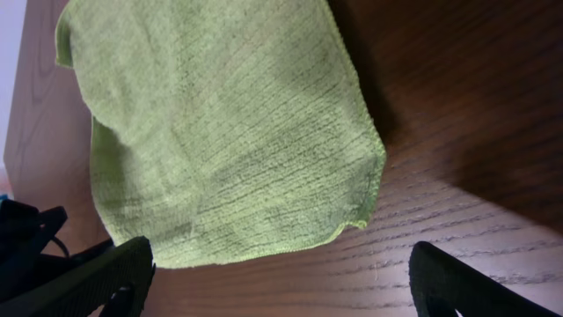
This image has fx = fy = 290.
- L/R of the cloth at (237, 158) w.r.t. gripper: Left
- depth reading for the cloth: 18.1 centimeters
